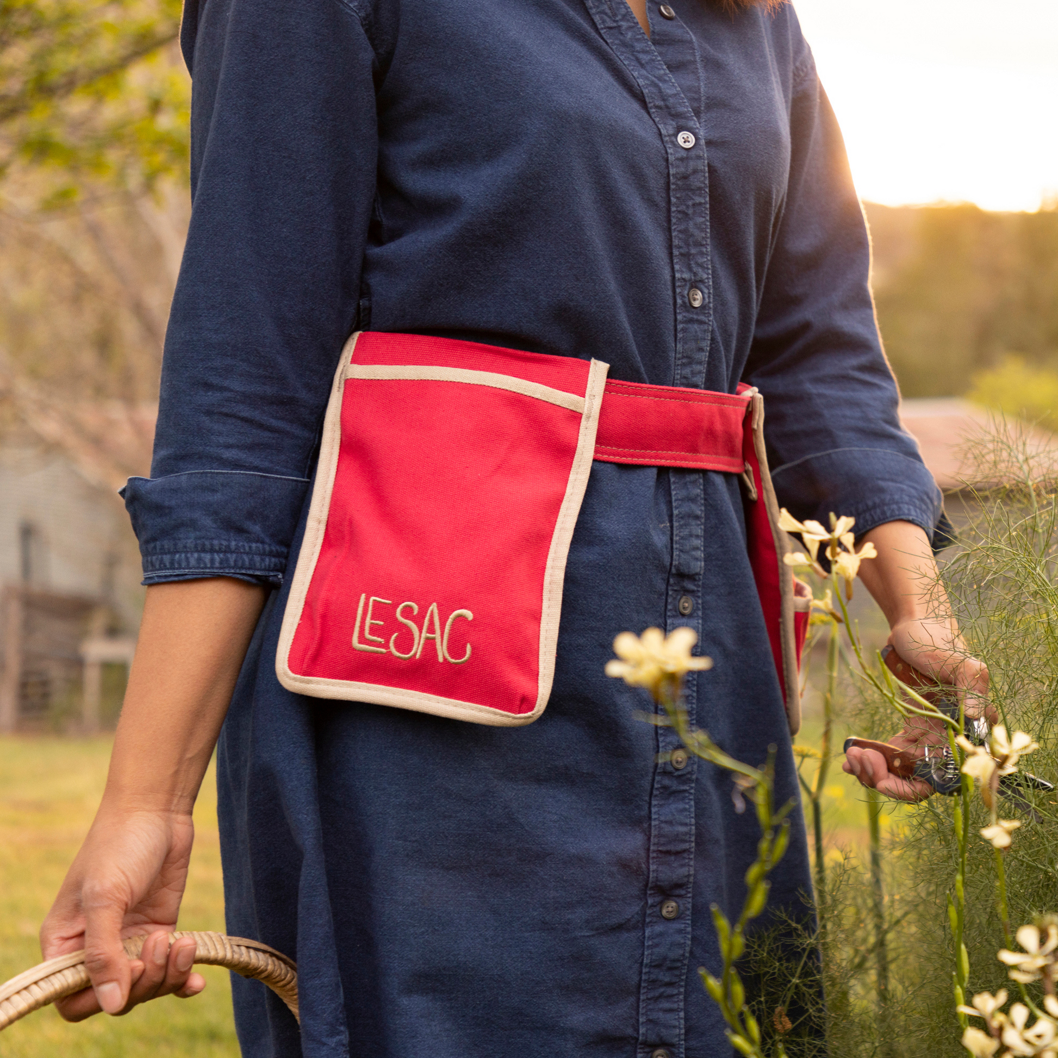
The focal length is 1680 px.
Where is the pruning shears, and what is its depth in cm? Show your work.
Pixel: (941, 754)
Endpoints: (882, 659), (1028, 807)
Apparent span = sqrt((1028 - 882)**2 + (807 - 659)**2) = 208 px
True span ~ 11.7 cm
Distance = focal length * true span / apparent span = 1680 * 11.7 / 208 = 94.5 cm
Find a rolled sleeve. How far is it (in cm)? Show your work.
Pixel: (829, 348)
Endpoints: (808, 60), (859, 530)
Apparent span = sqrt((859 - 808)**2 + (530 - 60)**2) = 473 px
True span ~ 35.2 cm
Distance = focal length * true span / apparent span = 1680 * 35.2 / 473 = 125.0 cm
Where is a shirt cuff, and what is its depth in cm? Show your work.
Pixel: (215, 525)
Endpoints: (132, 527), (297, 521)
Apparent span = sqrt((297 - 132)**2 + (527 - 521)**2) = 165 px
True span ~ 9.8 cm
Distance = focal length * true span / apparent span = 1680 * 9.8 / 165 = 99.8 cm
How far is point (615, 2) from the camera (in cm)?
108.0
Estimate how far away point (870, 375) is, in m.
1.253
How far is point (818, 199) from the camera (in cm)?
126.2
